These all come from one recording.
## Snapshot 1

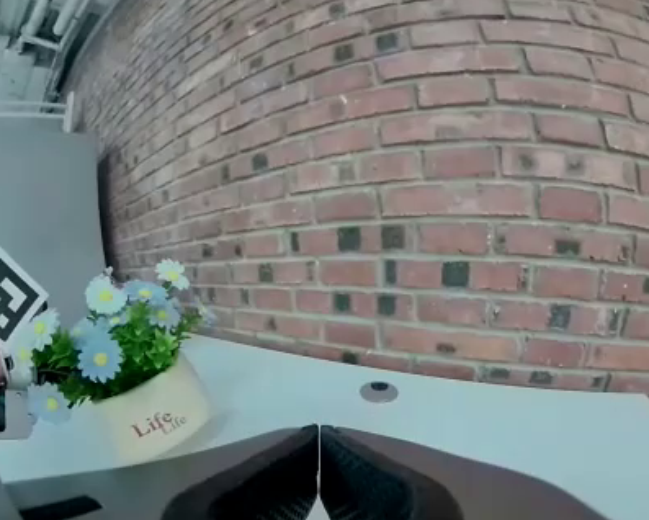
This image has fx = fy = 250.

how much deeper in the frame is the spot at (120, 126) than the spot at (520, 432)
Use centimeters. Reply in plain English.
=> Looks like 56.5 centimetres.
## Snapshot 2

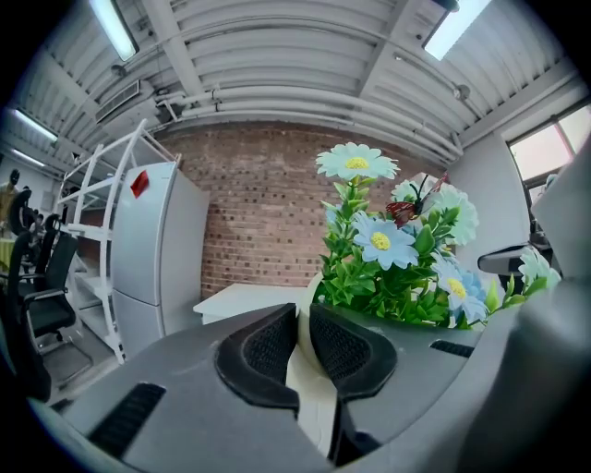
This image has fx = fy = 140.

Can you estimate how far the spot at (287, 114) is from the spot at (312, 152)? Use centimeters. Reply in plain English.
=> Looks like 50.9 centimetres.
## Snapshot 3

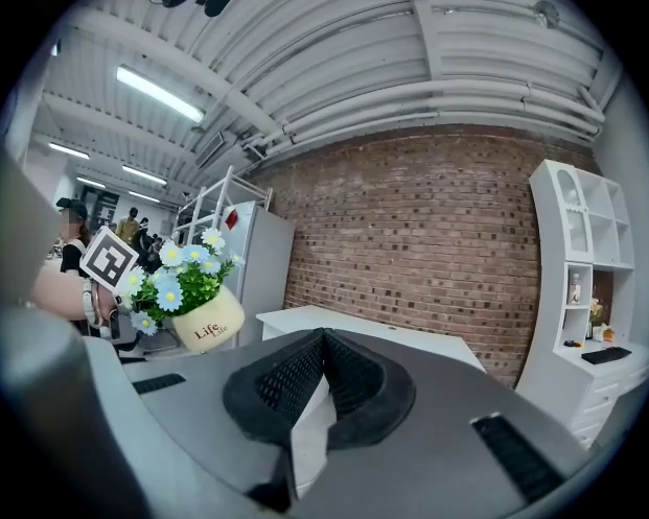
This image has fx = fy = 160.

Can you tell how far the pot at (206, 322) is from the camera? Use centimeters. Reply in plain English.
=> 19.6 centimetres from the camera.
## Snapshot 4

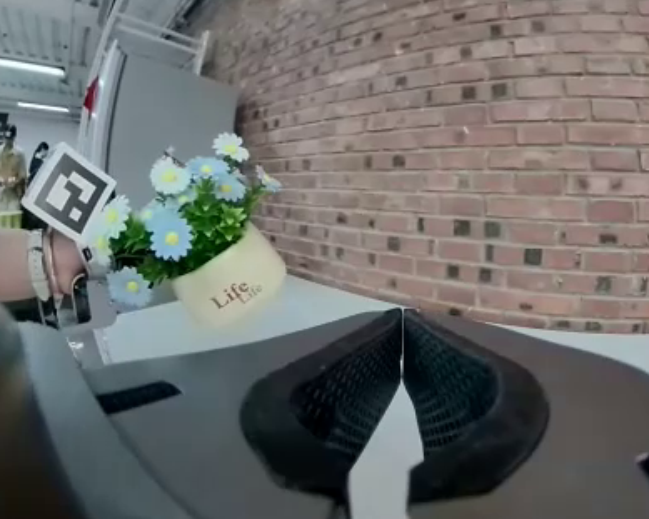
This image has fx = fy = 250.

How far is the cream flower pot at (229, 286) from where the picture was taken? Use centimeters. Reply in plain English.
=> I'd estimate 24.4 centimetres.
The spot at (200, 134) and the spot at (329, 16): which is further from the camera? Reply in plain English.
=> That would be the spot at (200, 134).
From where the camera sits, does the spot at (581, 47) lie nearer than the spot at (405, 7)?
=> Yes.
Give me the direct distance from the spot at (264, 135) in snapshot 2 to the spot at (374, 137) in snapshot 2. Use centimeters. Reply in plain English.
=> They're about 137.3 centimetres apart.
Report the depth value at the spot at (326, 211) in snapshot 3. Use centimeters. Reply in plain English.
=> About 150.4 centimetres from the camera.
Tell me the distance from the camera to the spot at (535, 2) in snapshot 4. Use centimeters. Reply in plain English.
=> It's roughly 26.2 centimetres from the lens.
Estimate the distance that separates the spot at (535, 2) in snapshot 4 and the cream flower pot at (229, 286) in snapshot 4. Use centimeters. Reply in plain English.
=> My estimate is 86.2 centimetres.
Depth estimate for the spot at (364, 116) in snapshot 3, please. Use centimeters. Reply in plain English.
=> I'd say 111.7 centimetres.
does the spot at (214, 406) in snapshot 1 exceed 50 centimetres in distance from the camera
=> No.
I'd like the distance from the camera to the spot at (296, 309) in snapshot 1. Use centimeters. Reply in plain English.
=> About 50.7 centimetres.
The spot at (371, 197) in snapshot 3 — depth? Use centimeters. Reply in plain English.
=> Maybe 128.2 centimetres.
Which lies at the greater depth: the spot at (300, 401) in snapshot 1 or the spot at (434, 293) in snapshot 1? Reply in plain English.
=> I think the spot at (434, 293) in snapshot 1.
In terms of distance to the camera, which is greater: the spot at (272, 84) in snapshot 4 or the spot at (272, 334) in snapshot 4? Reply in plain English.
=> That's the spot at (272, 84) in snapshot 4.
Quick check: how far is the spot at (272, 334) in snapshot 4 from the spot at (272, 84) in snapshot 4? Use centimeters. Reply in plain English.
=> roughly 94.7 centimetres
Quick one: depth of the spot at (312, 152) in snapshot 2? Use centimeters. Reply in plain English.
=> 135.2 centimetres, roughly.
